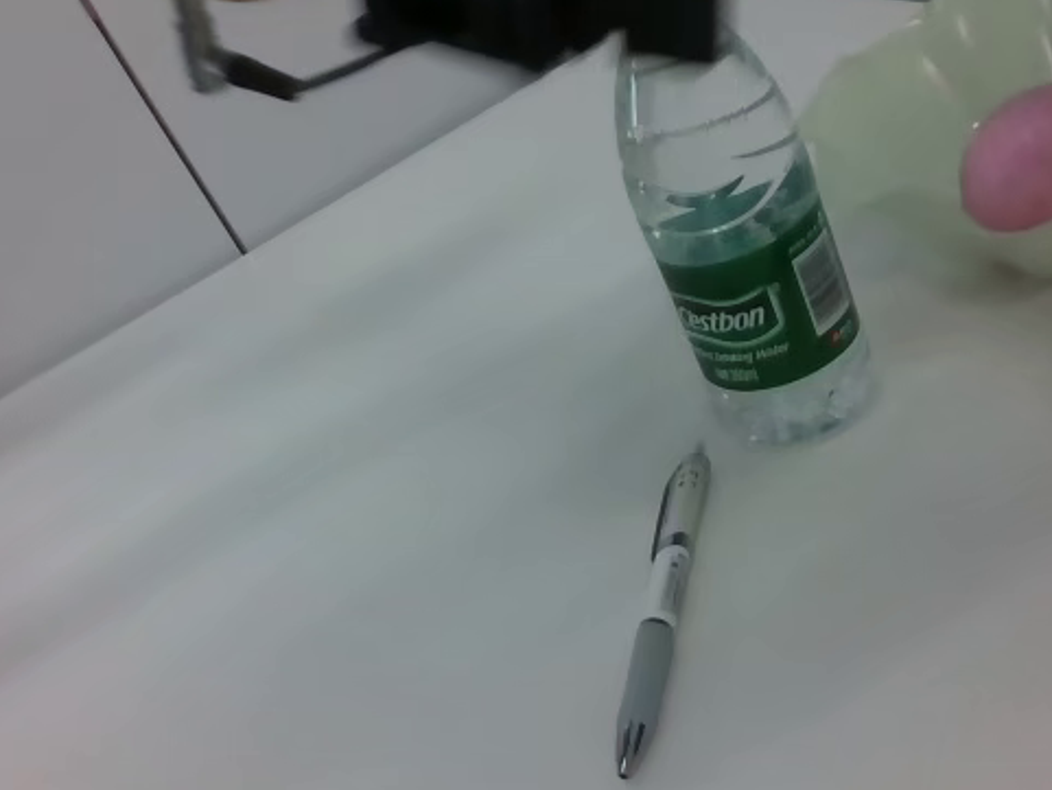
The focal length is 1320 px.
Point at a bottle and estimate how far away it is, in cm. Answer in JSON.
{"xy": [716, 160], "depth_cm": 41.4}
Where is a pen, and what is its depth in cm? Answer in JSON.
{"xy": [681, 506], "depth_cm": 45.7}
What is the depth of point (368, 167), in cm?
89.4
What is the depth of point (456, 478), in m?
0.546
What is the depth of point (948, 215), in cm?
46.3
